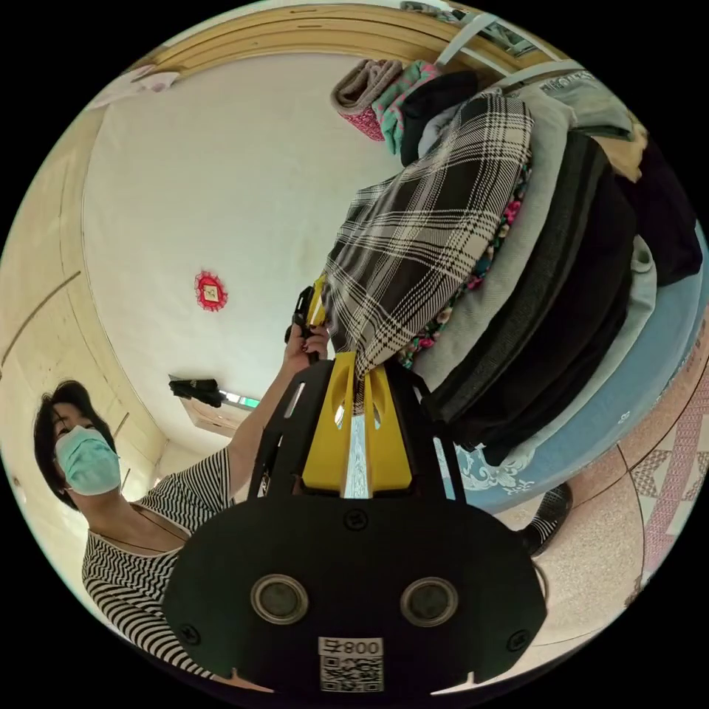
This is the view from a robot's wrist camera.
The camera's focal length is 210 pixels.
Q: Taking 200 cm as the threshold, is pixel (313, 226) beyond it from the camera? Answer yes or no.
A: No.
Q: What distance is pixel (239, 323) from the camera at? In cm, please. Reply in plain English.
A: It's about 132.3 cm away.
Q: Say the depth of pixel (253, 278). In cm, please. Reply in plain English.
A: Estimated at 109.9 cm.
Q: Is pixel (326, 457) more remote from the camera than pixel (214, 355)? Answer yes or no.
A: No.
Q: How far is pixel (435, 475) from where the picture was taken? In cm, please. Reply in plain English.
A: Approximately 6.0 cm.
